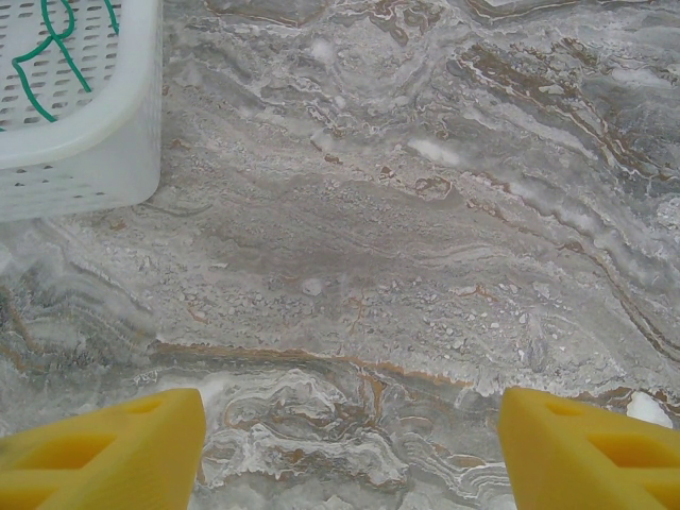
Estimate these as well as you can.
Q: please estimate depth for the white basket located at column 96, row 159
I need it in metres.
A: About 0.169 metres.
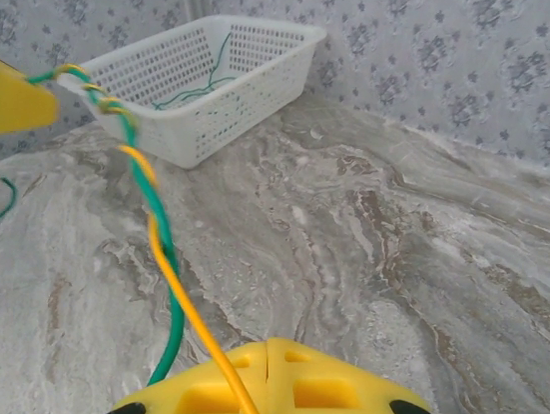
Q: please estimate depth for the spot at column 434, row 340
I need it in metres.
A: About 0.315 metres.
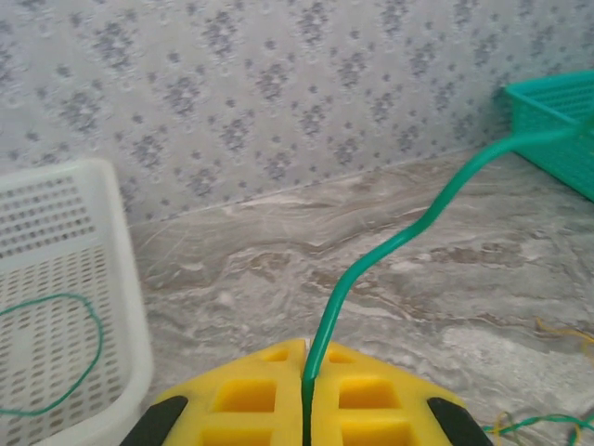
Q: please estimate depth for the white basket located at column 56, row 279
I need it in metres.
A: About 0.433 metres.
